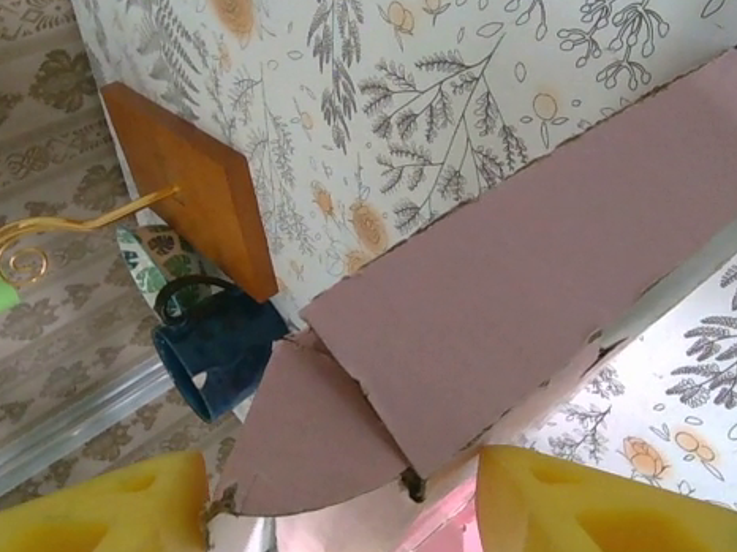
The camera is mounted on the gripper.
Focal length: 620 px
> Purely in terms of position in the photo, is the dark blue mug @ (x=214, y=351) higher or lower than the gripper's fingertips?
higher
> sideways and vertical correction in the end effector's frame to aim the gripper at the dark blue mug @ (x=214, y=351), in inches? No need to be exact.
left 4; down 8
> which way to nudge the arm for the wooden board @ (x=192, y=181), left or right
left
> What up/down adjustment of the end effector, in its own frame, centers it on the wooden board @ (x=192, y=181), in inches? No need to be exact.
down 3
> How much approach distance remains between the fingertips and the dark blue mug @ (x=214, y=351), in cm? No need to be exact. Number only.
32
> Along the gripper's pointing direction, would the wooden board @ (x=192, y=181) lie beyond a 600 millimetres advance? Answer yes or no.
no
